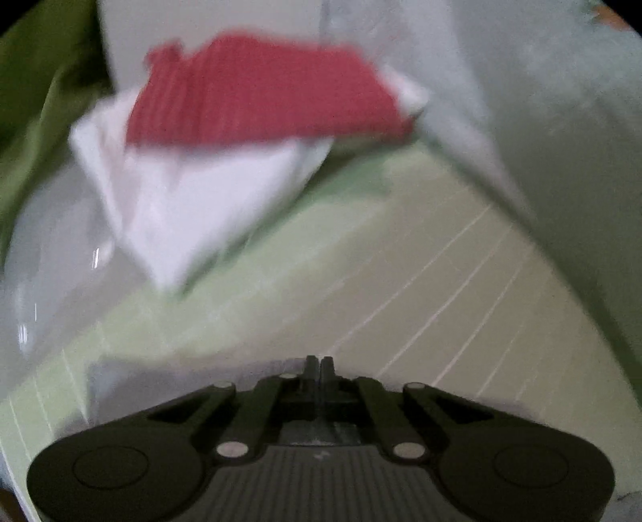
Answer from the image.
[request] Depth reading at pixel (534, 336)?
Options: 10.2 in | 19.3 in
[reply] 10.2 in
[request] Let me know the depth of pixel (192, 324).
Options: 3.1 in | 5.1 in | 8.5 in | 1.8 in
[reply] 8.5 in
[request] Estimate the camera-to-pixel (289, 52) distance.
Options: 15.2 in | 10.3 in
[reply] 10.3 in
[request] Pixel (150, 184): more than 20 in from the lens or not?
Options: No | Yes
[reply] No
